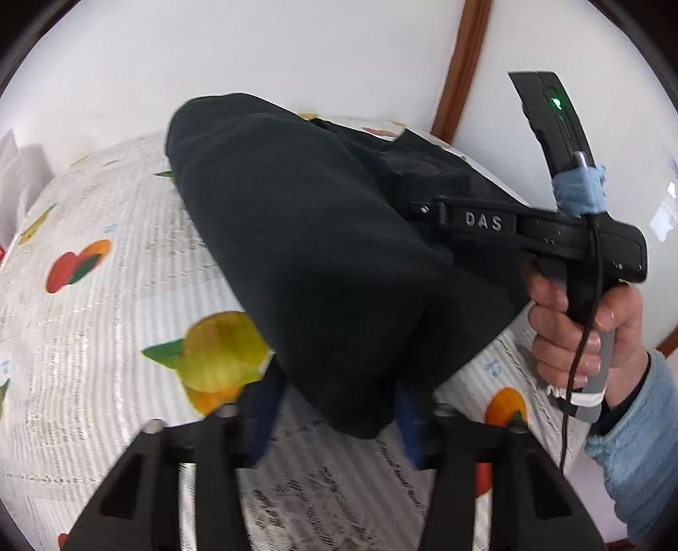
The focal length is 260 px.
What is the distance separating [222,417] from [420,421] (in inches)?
2.43

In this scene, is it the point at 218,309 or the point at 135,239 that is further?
the point at 135,239

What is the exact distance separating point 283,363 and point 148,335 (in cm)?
8.3

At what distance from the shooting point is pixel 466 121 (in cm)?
56.3

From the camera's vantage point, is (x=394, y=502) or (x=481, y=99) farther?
(x=481, y=99)

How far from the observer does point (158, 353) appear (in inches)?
4.33

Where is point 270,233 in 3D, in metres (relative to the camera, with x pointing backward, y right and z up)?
(-0.103, -0.027, 0.025)

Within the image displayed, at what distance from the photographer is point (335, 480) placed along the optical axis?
0.090 metres

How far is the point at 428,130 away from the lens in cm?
62.2

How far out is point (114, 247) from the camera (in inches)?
5.80

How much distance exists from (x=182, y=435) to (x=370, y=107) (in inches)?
26.32

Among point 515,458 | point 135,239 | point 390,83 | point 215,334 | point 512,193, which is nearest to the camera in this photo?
point 515,458

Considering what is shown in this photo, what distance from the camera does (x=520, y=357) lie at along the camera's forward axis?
147mm

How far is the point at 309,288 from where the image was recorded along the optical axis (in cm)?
9.7

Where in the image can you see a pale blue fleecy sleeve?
(636, 458)

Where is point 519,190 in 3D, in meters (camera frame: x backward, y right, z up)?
(-0.514, 0.473, 0.267)

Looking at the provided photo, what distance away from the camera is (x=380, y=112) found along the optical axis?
0.523 metres

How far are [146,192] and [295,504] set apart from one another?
27.8 cm
